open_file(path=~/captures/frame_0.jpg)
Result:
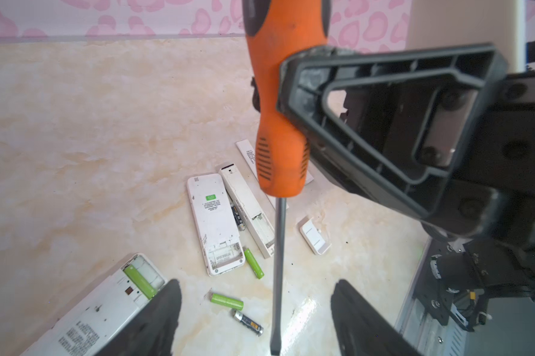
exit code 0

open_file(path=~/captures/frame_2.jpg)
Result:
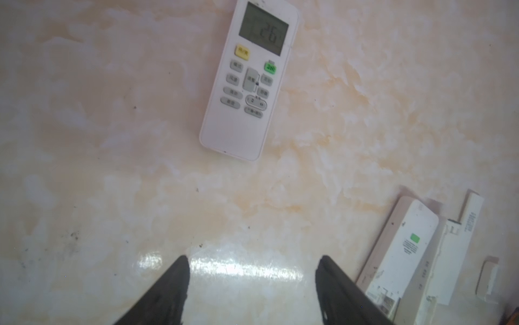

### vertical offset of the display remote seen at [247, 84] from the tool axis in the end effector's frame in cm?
The gripper's vertical error to the display remote seen at [247, 84], expressed in its own frame, is 7.4 cm up.

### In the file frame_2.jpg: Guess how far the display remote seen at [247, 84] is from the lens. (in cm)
The estimated depth of the display remote seen at [247, 84] from the camera is 15.0 cm.

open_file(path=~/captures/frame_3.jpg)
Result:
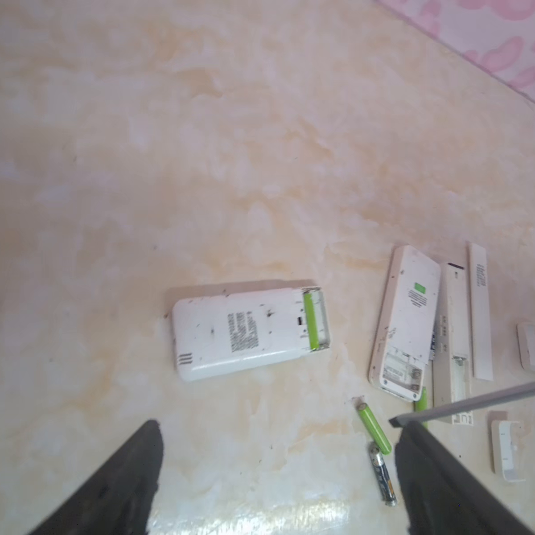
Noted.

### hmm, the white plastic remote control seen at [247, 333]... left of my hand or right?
In this image, the white plastic remote control seen at [247, 333] sits on the gripper's left.

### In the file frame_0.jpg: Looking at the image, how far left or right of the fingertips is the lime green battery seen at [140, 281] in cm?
Measured sideways from the fingers, the position of the lime green battery seen at [140, 281] is 13.0 cm to the left.

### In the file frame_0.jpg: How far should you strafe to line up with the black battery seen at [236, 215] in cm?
Taken left-right from the claw, the black battery seen at [236, 215] is located 2.8 cm to the left.

